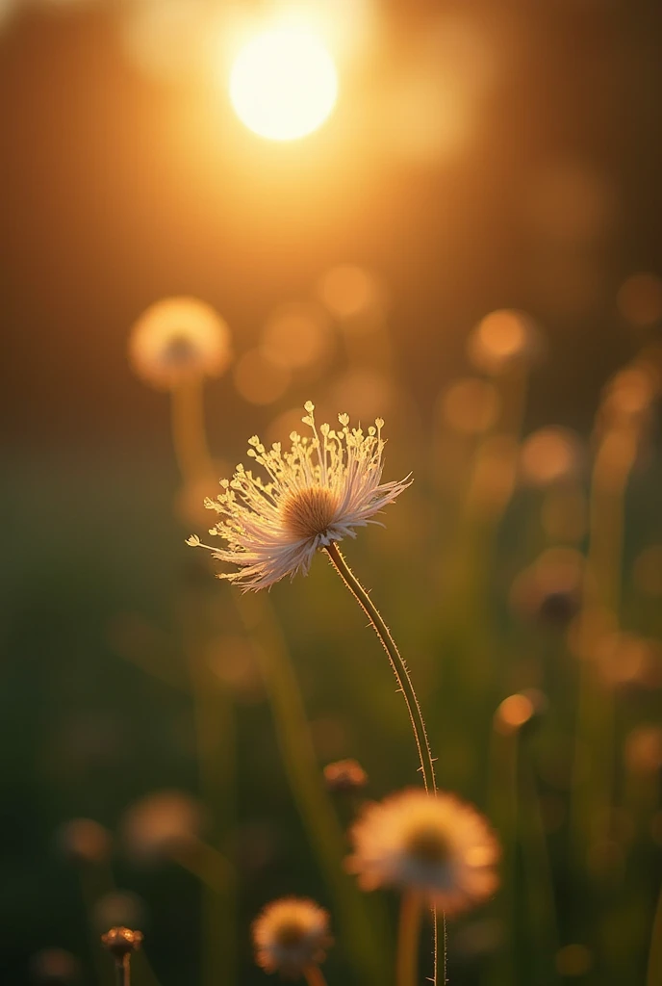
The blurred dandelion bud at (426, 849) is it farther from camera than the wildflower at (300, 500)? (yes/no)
No
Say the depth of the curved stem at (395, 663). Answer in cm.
25.6 centimetres
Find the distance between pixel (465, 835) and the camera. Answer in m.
0.255 metres
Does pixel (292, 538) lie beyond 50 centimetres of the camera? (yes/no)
No
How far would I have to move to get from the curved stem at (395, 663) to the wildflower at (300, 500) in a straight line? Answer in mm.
50 millimetres
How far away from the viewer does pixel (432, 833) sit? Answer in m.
0.249 metres
